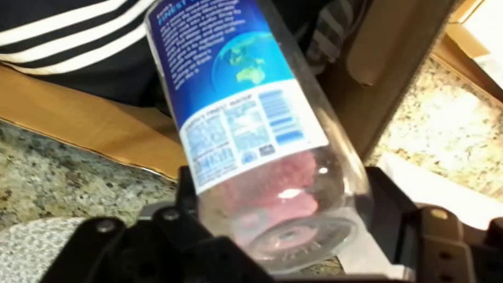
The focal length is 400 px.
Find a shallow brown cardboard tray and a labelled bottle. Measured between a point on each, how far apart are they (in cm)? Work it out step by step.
Shallow brown cardboard tray: pixel (126, 132), depth: about 33.2 cm
Labelled bottle: pixel (275, 165), depth: about 13.4 cm
Offset in the image plane: about 9.2 cm
Depth offset = 33.2 - 13.4 = 19.8 cm
Straight-line distance = sqrt(offset in the image plane^2 + depth offset^2) = sqrt(9.2^2 + 19.8^2) = 21.8 cm
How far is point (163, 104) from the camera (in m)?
0.402
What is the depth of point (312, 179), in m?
0.134
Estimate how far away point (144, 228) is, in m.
0.123
